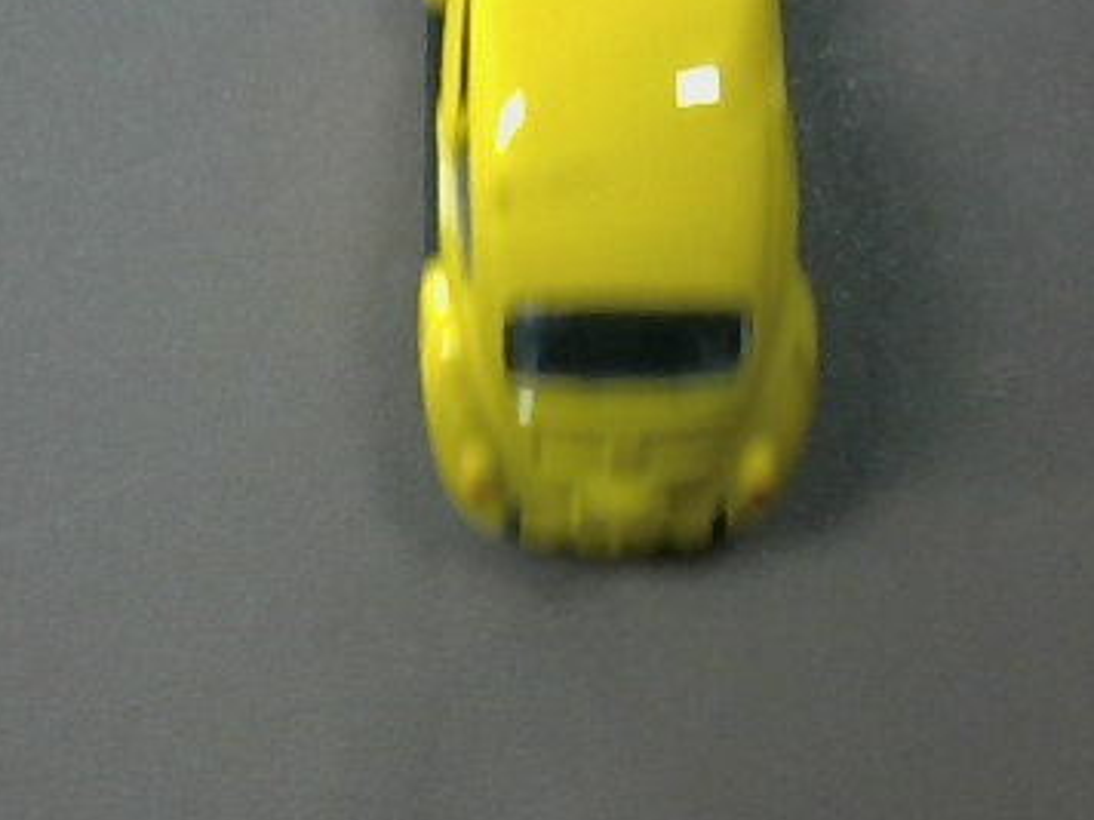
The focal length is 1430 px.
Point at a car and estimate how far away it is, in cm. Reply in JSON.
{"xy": [616, 314], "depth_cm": 15.3}
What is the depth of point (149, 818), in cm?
16.8
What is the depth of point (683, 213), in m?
0.153
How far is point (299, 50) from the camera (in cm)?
19.1
